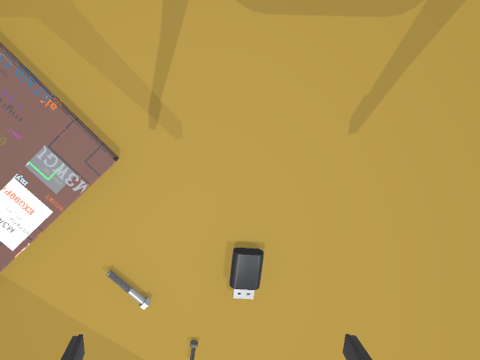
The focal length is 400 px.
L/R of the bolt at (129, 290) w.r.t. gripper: left
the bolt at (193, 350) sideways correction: 0.3 inches left
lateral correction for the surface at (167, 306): left
